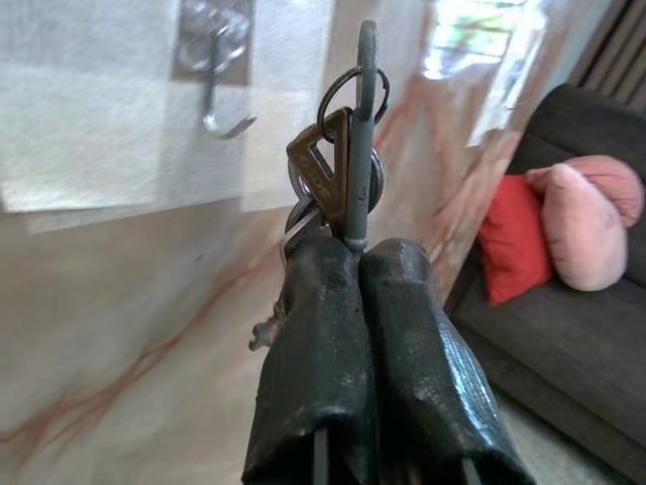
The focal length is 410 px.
the point at column 246, row 35 camera range - 4.2 inches
sensor-to-point at column 75, row 172 distance - 3.5 inches
the point at column 506, row 32 depth value - 10.5 inches
d(the point at column 332, row 136, the point at column 246, row 35) - 1.4 inches
the point at column 21, row 26 distance from viewpoint - 2.8 inches
range to the point at column 28, row 304 - 3.7 inches
straight-line distance the point at column 28, row 304 to the point at column 21, row 26 - 2.4 inches
dist the point at column 344, row 170 to the point at column 75, row 172 - 2.4 inches
